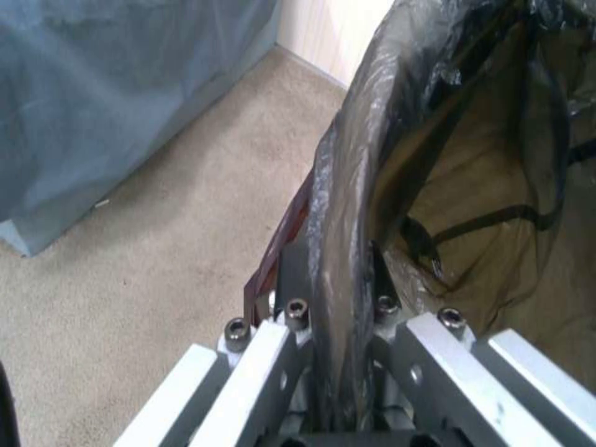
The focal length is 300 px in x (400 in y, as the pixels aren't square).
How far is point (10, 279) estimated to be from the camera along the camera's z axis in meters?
0.401

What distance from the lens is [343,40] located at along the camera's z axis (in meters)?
0.848

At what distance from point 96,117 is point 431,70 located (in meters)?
0.350

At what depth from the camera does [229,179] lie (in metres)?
0.600

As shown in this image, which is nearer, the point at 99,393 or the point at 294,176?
the point at 99,393

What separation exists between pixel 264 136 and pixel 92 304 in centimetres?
42.4

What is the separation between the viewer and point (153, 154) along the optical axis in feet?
1.910

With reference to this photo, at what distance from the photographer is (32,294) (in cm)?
39.8

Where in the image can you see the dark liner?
(347, 205)

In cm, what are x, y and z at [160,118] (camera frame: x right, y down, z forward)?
(-20.0, -11.6, 43.1)

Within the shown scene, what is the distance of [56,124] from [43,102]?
0.020m

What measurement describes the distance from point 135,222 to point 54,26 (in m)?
0.264

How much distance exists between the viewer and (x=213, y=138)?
0.647 meters

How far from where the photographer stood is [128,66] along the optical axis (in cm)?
35.9

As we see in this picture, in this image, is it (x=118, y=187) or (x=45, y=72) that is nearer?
(x=45, y=72)

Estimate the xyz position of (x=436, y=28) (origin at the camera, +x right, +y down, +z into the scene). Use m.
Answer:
(0.057, -0.062, 0.125)

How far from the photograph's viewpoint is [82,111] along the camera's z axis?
1.030 feet

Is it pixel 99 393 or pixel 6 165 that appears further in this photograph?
pixel 99 393
